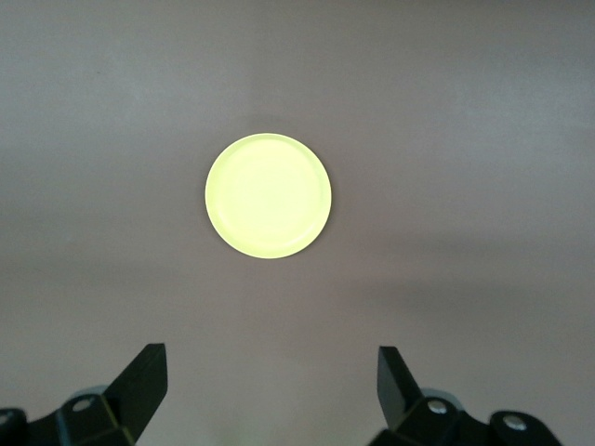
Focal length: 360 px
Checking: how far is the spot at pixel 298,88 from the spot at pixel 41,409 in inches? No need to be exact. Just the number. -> 26
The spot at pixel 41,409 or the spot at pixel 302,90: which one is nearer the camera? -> spot at pixel 302,90
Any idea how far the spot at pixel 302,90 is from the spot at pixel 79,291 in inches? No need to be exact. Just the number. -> 18
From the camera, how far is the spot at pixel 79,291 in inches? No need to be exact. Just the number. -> 22
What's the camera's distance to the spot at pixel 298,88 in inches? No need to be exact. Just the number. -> 20
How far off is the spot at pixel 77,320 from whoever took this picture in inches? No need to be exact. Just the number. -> 23
